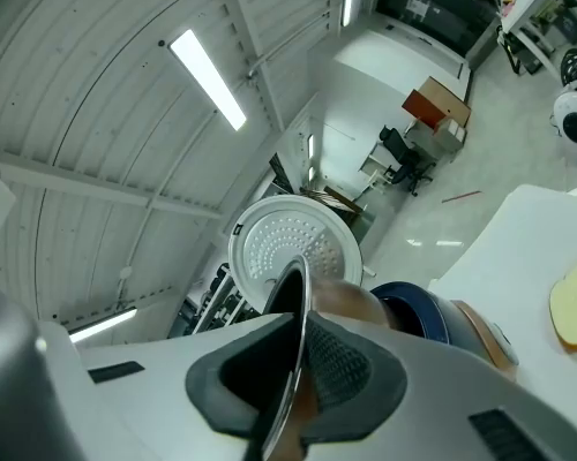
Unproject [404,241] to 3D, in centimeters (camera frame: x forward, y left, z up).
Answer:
(201.4, -152.1, -15.2)

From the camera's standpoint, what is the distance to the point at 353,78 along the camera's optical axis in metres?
2.221

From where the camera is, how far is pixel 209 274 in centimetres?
434.2

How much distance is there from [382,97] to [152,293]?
533.5 centimetres

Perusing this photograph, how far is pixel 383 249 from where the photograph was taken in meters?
2.490

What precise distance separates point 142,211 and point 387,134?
3.736 metres

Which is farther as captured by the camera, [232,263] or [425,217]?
[425,217]

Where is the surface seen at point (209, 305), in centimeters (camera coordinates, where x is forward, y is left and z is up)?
(281.2, 139.0, -131.8)

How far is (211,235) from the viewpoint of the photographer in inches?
126.75

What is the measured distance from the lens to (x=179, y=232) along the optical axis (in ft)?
8.686

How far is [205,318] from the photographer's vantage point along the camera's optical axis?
2.884 meters

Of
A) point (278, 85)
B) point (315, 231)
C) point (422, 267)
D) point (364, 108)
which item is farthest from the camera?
point (364, 108)

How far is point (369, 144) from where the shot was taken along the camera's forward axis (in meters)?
3.481

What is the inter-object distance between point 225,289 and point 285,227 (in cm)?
292.8

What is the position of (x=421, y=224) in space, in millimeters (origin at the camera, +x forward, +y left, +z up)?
(1813, -1644, 72)

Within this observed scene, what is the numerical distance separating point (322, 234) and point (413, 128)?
3.007m

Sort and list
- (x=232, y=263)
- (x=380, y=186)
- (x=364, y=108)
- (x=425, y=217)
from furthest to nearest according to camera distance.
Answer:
(x=380, y=186), (x=364, y=108), (x=425, y=217), (x=232, y=263)

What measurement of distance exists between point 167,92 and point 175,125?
0.366 meters

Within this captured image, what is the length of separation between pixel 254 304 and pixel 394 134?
3.164 m

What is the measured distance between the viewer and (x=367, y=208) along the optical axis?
4.188 metres

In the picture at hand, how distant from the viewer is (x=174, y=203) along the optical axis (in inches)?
80.98

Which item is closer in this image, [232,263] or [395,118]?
[232,263]

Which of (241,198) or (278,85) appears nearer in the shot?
(278,85)
